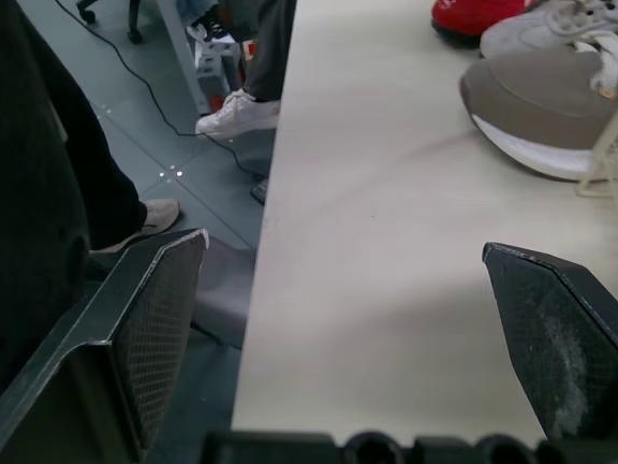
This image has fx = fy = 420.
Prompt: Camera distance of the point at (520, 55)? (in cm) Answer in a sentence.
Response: The point at (520, 55) is at a depth of 28.7cm.

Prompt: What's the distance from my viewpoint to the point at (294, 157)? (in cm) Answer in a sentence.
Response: The depth at the point at (294, 157) is 31.5cm.

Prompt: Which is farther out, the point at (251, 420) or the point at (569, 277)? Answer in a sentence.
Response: Of the point at (251, 420) and the point at (569, 277), the one with the larger depth is the point at (251, 420).

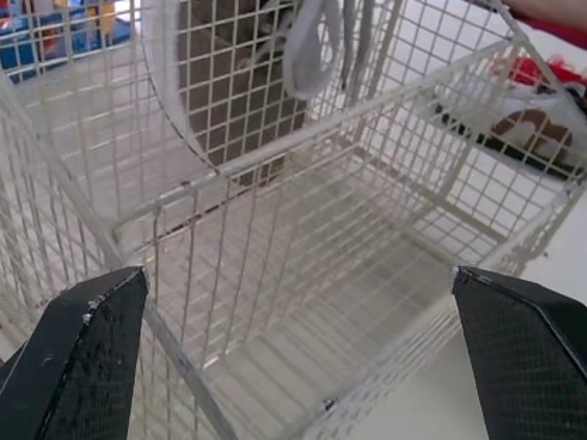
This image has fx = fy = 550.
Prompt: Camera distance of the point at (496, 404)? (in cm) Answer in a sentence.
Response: The point at (496, 404) is at a depth of 8.8cm.

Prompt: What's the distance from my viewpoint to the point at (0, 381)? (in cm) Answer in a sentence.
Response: The depth at the point at (0, 381) is 6.1cm.

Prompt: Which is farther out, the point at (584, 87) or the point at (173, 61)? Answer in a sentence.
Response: Of the point at (584, 87) and the point at (173, 61), the one with the larger depth is the point at (584, 87).

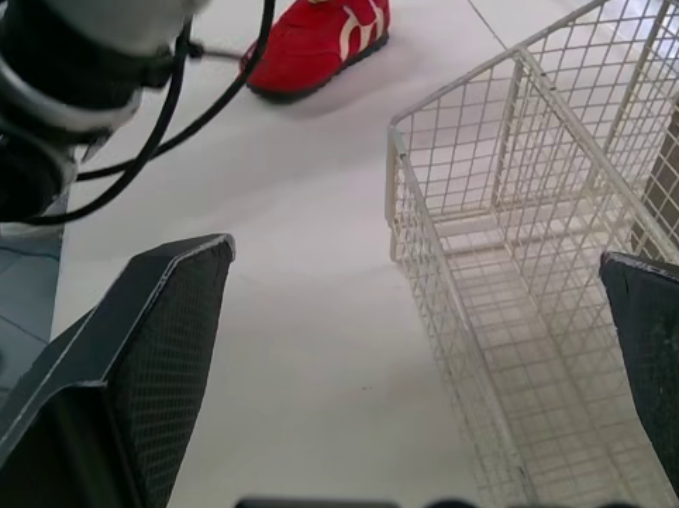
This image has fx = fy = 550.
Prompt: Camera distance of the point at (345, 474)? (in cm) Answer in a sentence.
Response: The point at (345, 474) is at a depth of 25.4cm.

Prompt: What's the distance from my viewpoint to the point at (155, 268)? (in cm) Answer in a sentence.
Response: The depth at the point at (155, 268) is 7.7cm.

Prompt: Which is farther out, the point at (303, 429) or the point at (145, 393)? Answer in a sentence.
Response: Of the point at (303, 429) and the point at (145, 393), the one with the larger depth is the point at (303, 429).

